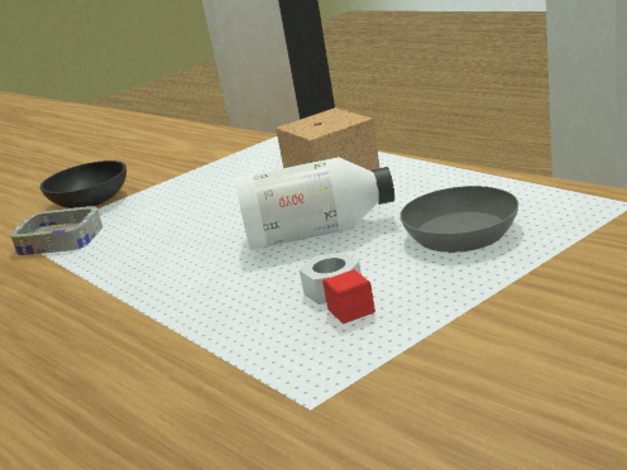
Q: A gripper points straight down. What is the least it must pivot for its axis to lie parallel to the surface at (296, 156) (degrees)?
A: 0
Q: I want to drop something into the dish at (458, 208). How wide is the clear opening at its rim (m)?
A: 0.09
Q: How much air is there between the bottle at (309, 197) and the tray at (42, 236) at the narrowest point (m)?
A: 0.16
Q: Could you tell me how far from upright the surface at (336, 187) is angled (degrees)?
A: 32
